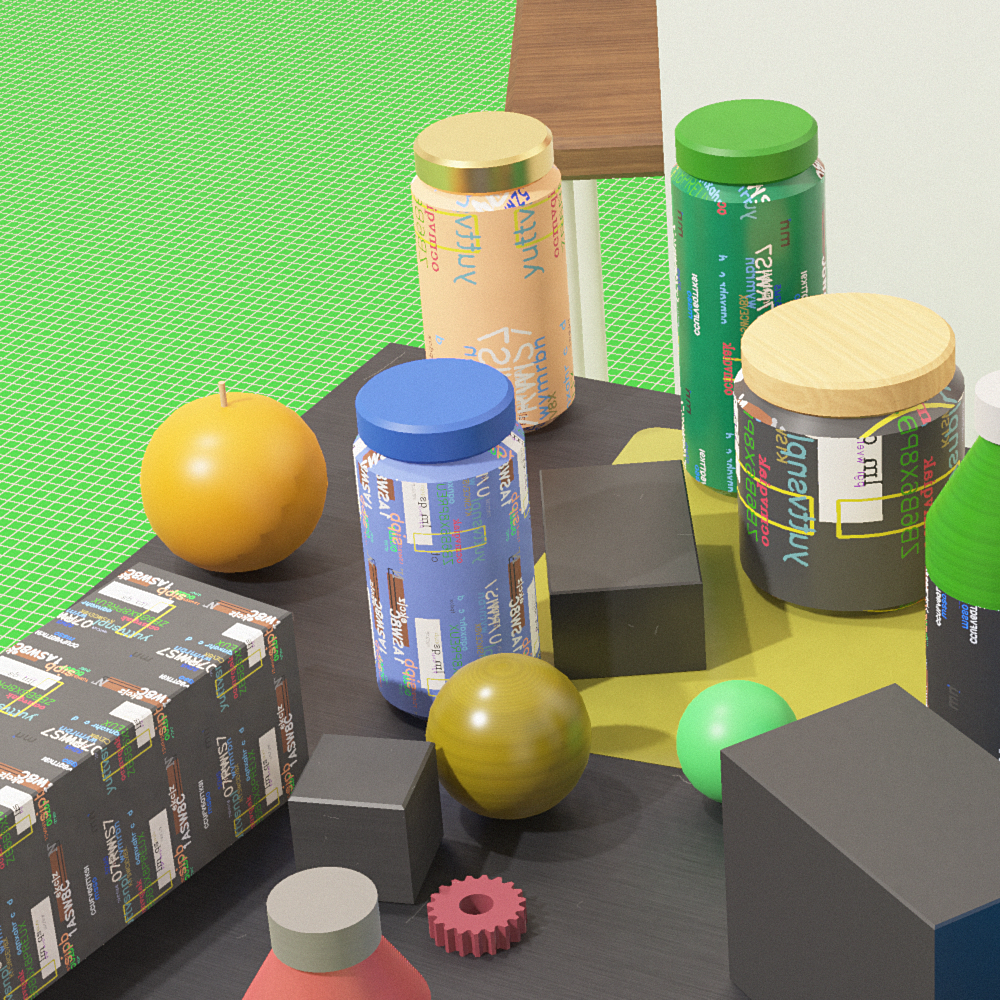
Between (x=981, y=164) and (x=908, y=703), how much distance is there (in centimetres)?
66.0

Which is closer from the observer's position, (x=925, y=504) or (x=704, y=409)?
(x=925, y=504)

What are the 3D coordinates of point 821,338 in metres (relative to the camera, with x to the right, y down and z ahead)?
(0.119, -0.060, 1.170)

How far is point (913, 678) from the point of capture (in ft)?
3.756

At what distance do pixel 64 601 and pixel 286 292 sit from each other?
55.8cm

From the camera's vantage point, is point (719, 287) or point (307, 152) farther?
point (307, 152)

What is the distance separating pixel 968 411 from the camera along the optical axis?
5.409 feet

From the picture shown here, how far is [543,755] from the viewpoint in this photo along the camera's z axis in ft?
3.456

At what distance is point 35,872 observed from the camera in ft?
3.280

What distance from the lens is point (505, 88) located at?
3312mm

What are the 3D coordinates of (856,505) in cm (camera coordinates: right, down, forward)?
(13.1, 0.2, 115.5)

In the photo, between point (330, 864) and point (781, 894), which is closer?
point (781, 894)

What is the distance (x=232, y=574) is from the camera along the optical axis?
1.246 metres

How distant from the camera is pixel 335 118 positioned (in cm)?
327.2

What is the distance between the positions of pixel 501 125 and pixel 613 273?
159.4 cm

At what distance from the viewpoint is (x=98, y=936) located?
3.392 feet

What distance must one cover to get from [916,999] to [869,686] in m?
0.262
